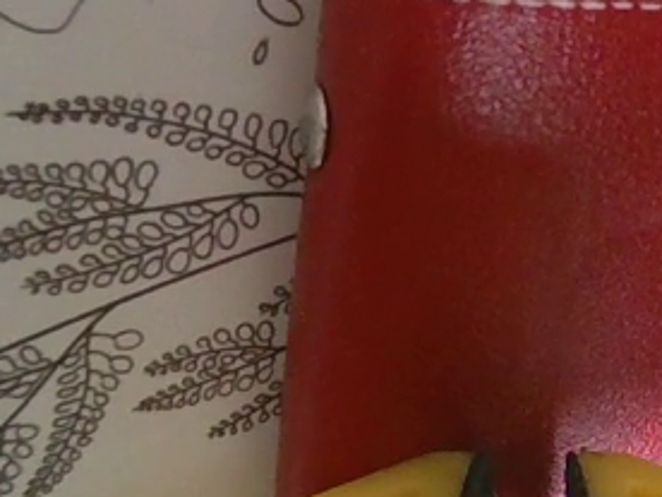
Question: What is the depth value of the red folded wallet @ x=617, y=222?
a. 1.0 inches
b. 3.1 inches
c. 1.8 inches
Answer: b. 3.1 inches

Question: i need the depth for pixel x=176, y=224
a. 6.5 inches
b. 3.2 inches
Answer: b. 3.2 inches

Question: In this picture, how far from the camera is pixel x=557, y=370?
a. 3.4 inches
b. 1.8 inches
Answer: a. 3.4 inches

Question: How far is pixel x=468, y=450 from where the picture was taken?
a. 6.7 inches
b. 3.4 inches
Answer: b. 3.4 inches

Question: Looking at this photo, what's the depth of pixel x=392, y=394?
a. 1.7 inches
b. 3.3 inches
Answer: b. 3.3 inches

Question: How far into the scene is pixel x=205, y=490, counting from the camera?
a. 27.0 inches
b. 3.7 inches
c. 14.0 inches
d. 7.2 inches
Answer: b. 3.7 inches

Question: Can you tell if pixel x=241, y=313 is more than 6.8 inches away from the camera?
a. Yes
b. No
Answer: b. No

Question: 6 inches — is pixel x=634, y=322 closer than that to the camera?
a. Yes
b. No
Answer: a. Yes

